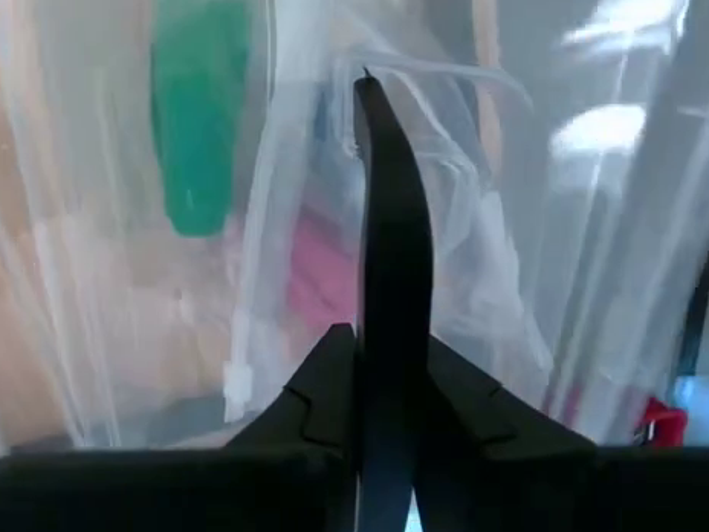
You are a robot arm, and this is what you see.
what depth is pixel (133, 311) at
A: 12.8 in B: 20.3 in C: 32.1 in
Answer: A
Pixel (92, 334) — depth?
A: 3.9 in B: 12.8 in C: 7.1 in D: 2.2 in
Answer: B
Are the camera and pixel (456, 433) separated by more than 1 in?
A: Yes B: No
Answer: A
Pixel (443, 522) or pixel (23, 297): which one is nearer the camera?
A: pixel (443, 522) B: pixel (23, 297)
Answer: A
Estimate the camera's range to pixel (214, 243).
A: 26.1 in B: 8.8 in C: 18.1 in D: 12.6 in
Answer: D
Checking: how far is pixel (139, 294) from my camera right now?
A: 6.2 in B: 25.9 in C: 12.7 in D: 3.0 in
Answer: C
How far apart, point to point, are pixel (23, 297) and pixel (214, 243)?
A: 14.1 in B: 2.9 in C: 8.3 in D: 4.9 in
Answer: D
